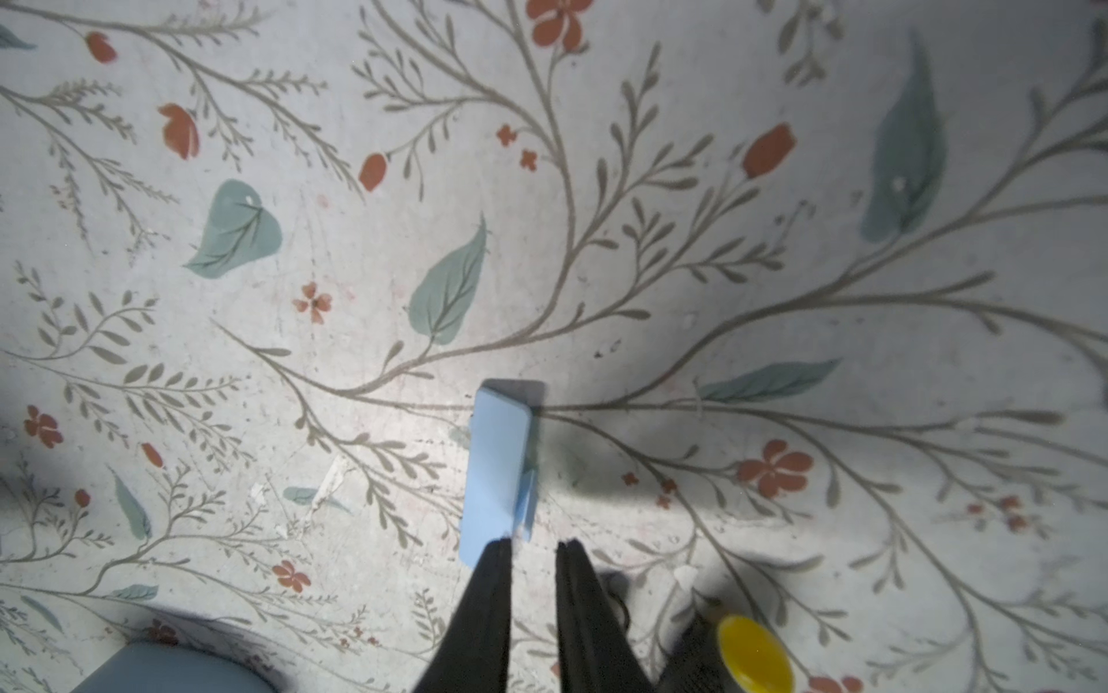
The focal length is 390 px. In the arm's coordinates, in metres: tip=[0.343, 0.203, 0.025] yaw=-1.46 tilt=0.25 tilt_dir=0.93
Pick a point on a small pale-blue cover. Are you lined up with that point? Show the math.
Small pale-blue cover: pixel (498, 474)
Where the gripper would land: (551, 505)
Gap right in the picture: about -0.015 m
Gap up in the picture: about 0.010 m
Picture right, in the arm's axes = (cos(yaw), sin(yaw)) = (cos(-1.46), sin(-1.46)) = (0.111, -0.994)
Picture up, in the arm's axes = (-sin(yaw), cos(yaw)) = (0.994, 0.111)
Move = gap right * picture right + gap up * picture up = -0.015 * (0.111, -0.994) + 0.010 * (0.994, 0.111) = (0.008, 0.016) m
Target = tip + move = (0.343, 0.203) + (0.008, 0.016) = (0.351, 0.219) m
Distance to move = sqrt(0.008^2 + 0.016^2) = 0.018 m
Lined up (within 0.02 m)? 0.018 < 0.02, so yes
